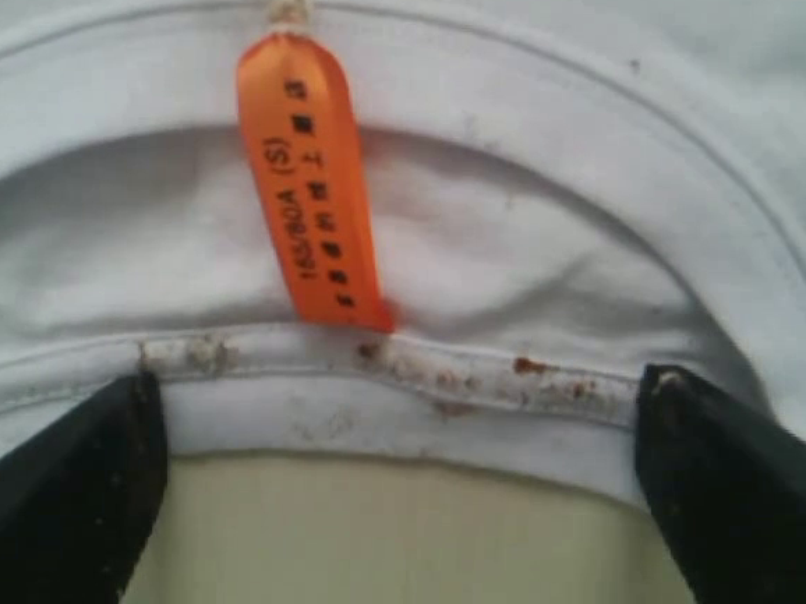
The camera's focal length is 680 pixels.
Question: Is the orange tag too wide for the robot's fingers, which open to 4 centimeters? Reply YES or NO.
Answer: NO

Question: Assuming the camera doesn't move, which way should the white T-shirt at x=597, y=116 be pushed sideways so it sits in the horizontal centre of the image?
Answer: left

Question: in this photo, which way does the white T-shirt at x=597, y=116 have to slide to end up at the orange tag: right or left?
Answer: left

